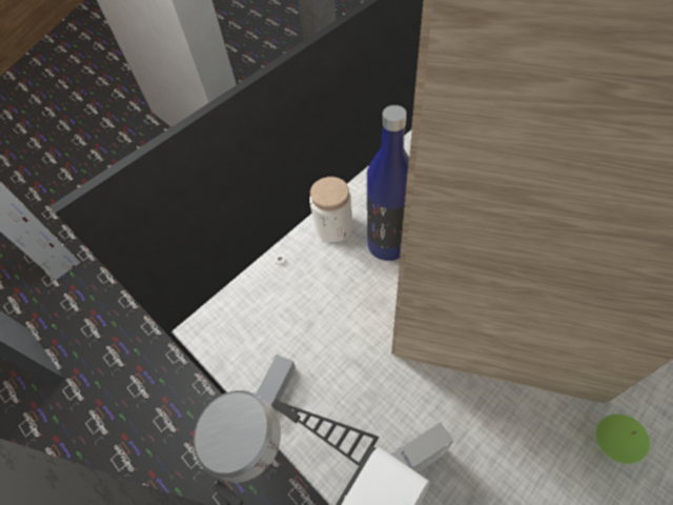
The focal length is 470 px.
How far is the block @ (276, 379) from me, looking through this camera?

27.6 in.

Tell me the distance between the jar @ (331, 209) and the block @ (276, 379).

Roughly 11.3 in.

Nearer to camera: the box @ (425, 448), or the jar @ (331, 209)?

The box, by the look of it.

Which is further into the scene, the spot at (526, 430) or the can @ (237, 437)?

It would be the spot at (526, 430).

